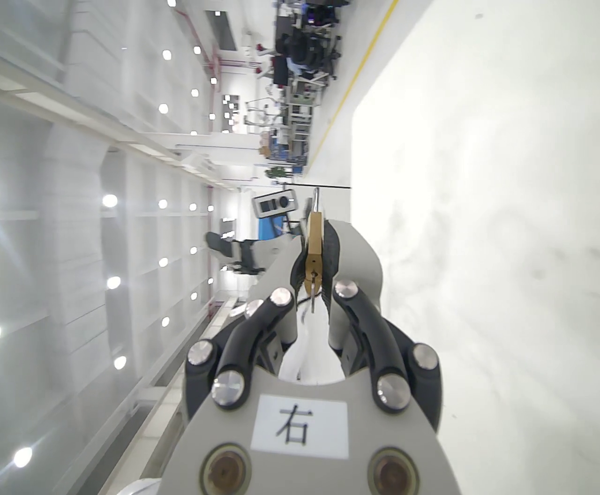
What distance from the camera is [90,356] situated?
3.159 metres

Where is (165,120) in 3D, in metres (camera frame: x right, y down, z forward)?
(-3.016, -2.709, 4.805)

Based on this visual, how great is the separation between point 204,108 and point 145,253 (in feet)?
14.655

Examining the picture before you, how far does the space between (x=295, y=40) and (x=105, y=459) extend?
6990mm

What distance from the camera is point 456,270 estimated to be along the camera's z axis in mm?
242

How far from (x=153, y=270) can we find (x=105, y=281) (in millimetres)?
1117

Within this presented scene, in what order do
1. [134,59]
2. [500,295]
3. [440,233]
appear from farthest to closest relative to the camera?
[134,59], [440,233], [500,295]

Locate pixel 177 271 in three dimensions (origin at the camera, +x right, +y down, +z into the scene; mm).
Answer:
(-3023, 749, 5463)

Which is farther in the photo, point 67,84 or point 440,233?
point 67,84

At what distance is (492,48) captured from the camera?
18.1cm

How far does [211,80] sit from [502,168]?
330.97 inches

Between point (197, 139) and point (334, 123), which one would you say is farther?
point (197, 139)

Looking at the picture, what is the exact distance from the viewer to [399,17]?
5.522ft

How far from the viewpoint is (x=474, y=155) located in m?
0.213

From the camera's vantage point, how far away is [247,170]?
263.98 inches

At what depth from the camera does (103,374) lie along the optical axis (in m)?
3.363

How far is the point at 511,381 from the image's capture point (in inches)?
6.87

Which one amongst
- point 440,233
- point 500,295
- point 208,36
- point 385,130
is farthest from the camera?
point 208,36

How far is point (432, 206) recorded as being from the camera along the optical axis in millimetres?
280

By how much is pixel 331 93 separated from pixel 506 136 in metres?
4.829

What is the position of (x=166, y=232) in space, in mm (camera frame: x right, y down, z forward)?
(-3089, -210, 5071)

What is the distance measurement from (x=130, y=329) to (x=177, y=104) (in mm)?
5078
